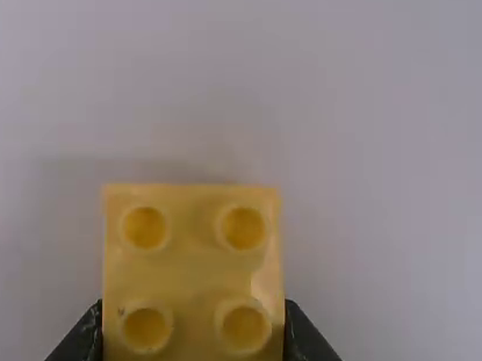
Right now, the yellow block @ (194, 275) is 2.3 cm from the gripper tips.
